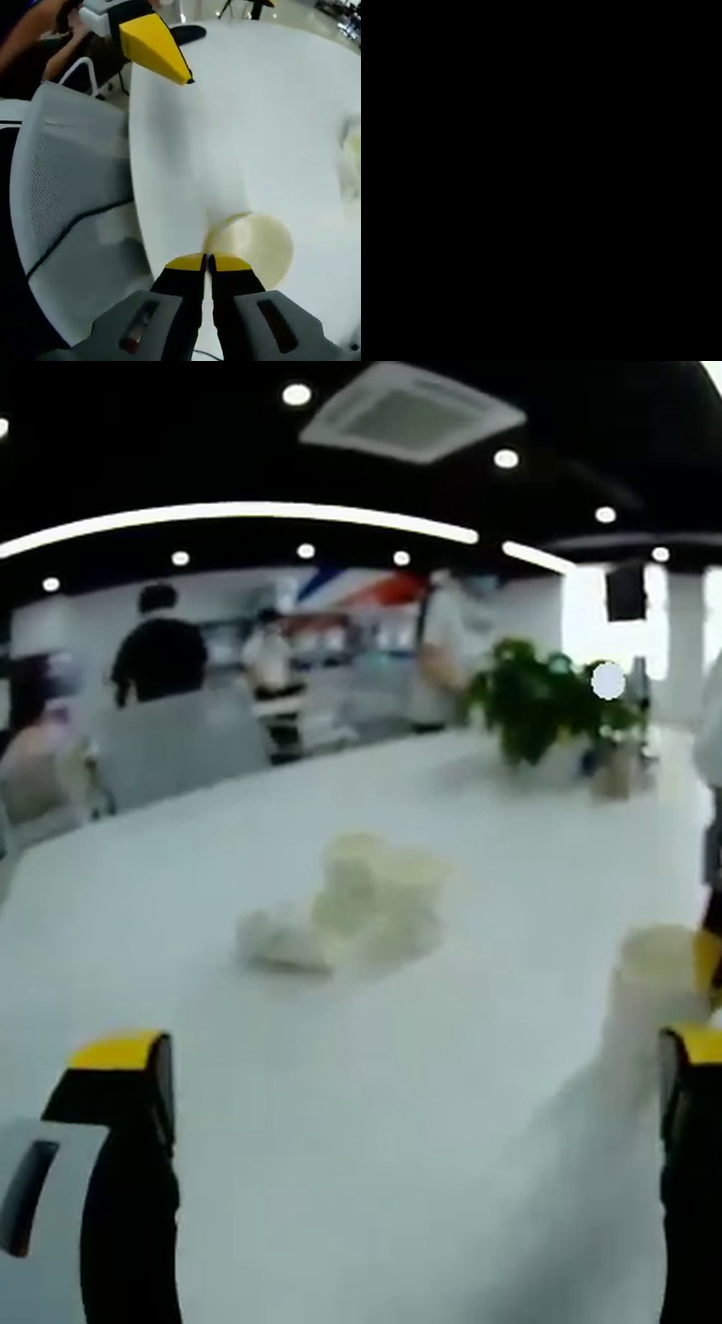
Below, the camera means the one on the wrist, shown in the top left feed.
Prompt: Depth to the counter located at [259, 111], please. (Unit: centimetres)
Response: 22 cm

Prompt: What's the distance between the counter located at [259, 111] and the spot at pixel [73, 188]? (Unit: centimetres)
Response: 30 cm

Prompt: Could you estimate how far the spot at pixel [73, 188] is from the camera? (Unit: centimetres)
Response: 18 cm

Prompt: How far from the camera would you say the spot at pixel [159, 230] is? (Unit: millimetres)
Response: 222 mm

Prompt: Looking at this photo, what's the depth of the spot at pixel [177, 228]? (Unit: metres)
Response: 0.22 m

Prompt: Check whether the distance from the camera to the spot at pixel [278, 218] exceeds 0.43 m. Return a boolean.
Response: False

